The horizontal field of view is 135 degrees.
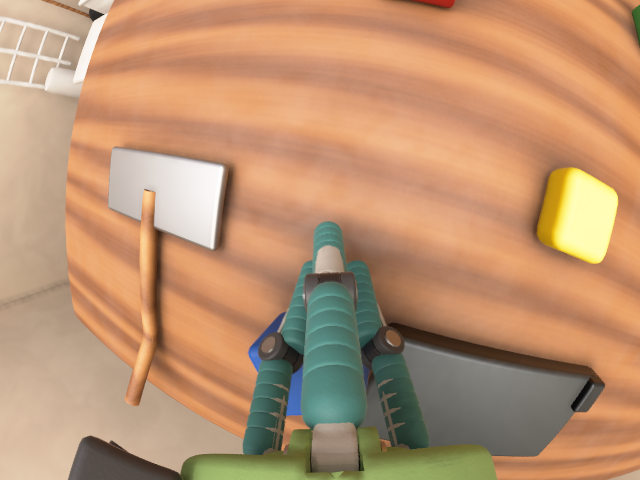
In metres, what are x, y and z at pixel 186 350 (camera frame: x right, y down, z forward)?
(-0.120, 0.100, 0.211)

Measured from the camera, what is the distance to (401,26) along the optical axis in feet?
0.406

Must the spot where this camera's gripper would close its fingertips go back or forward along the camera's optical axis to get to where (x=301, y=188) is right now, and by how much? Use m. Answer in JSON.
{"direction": "forward", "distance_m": 0.026}

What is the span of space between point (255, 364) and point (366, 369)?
6.2 cm

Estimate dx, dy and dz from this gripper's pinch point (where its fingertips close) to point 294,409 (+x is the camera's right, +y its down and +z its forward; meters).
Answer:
(-0.019, 0.076, -0.005)

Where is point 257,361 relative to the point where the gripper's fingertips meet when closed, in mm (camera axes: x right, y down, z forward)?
(-37, 46, -6)

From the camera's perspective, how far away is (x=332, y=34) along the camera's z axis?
0.444 feet

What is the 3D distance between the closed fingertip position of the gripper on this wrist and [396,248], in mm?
43

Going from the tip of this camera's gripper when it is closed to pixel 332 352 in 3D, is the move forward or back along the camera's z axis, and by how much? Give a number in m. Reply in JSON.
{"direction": "back", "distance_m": 0.077}

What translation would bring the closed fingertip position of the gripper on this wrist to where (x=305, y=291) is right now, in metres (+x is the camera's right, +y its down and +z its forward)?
(-0.009, 0.000, -0.050)

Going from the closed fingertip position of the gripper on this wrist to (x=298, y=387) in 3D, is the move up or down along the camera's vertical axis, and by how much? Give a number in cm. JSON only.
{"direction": "down", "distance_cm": 5.8}

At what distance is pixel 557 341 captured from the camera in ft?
0.417

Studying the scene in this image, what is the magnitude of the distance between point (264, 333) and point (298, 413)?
0.049 metres

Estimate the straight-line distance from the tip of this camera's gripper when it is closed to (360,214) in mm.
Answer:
40

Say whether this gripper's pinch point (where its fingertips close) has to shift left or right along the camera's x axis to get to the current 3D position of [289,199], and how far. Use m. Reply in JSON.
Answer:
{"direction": "left", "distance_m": 0.023}

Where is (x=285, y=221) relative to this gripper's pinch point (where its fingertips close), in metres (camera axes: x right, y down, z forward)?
(-0.026, -0.027, 0.032)

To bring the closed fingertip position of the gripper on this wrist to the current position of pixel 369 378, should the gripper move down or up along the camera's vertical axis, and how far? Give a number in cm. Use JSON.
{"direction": "down", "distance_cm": 6.9}

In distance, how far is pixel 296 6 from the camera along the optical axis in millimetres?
137

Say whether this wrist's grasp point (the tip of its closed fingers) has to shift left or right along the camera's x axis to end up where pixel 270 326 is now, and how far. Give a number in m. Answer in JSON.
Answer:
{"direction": "left", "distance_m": 0.034}
